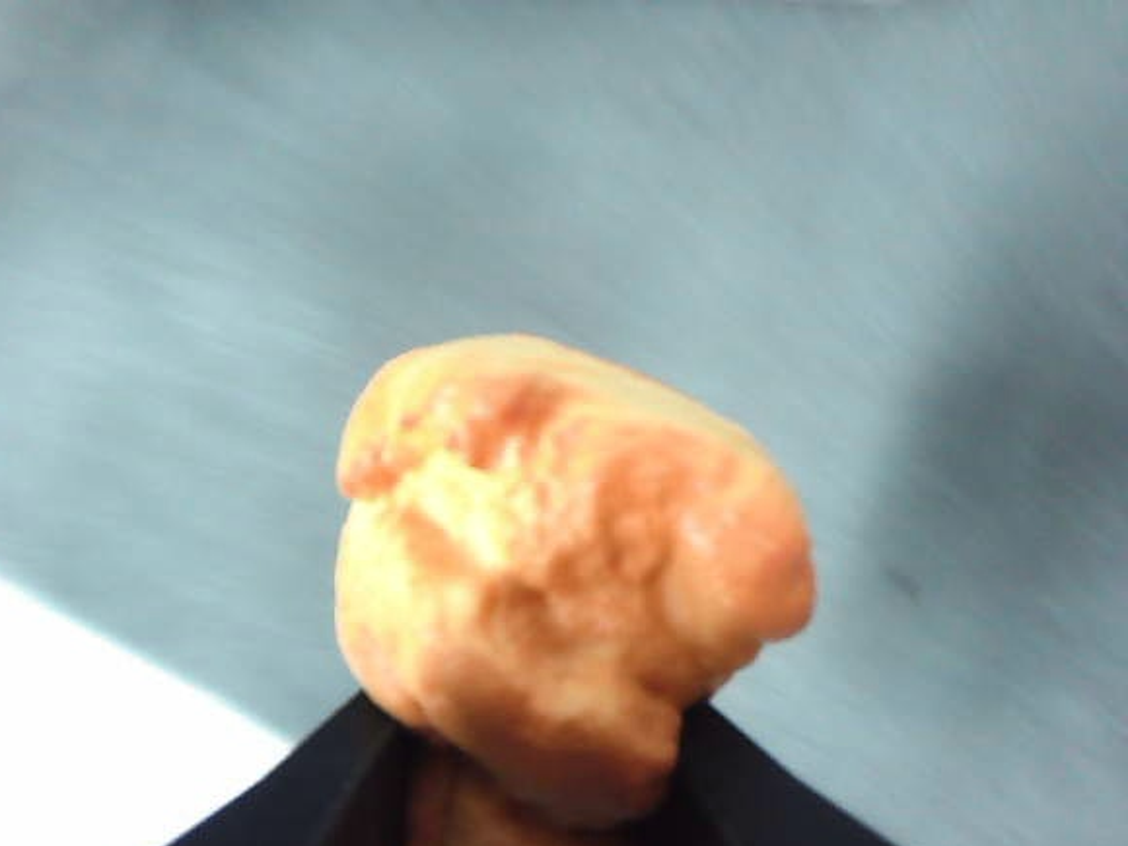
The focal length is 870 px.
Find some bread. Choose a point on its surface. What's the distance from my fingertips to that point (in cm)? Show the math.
Where the fingertips would meet: at (528, 674), depth ≈ 12.3 cm
Bread: at (564, 564), depth ≈ 8.0 cm
Ahead = object depth − fingertip depth = 8.0 − 12.3 = -4.3 cm
Right of the fingertips ≈ 0.3 cm
Down from the fingertips ≈ -2.0 cm
Distance = √(ahead² + right² + down²) = √((-4.3)² + 0.3² + (-2.0)²) = 4.8 cm
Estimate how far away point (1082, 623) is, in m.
0.232
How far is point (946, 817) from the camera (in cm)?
23.8
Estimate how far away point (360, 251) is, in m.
0.348
